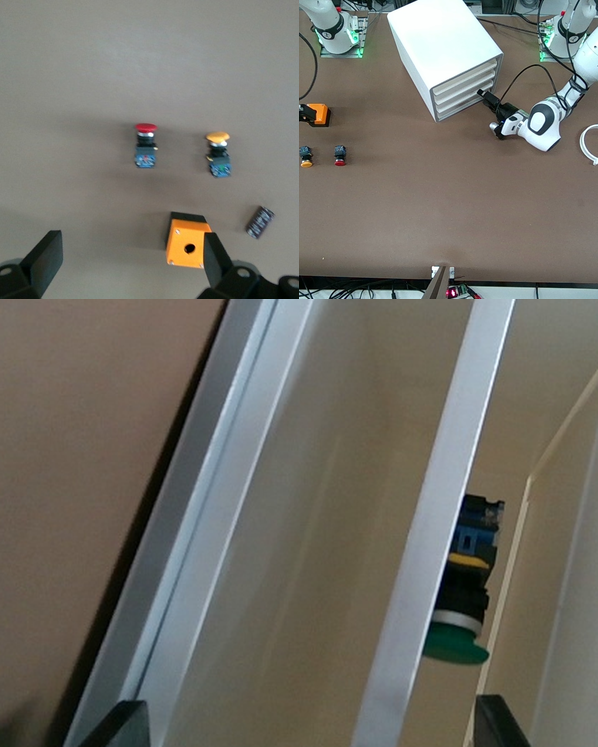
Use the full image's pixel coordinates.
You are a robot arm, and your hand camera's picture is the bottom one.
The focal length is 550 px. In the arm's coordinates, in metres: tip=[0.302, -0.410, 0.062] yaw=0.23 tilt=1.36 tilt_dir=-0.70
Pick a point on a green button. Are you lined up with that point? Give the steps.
Green button: pixel (454, 644)
Spot straight below the gripper: (196, 665)
Error right in the image ≈ 0.055 m
Error up in the image ≈ -0.058 m, after correcting for the viewing angle (in raw pixels, the point is above the landing spot)
Image right, in the arm's axes = (cos(yaw), sin(yaw)) = (cos(0.23), sin(0.23)) = (0.974, 0.228)
Image up, in the arm's axes = (-sin(yaw), cos(yaw)) = (-0.228, 0.974)
Move = error right · image right + error up · image up = 0.055 · (0.974, 0.228) + (-0.058) · (-0.228, 0.974) = (0.067, -0.044) m
New position = tip + move = (0.302, -0.410) + (0.067, -0.044) = (0.369, -0.454) m
Distance to move = √(0.067² + (-0.044)²) = 0.080 m
Lined up (within 0.02 m)? 0.080 ≥ 0.02, so no
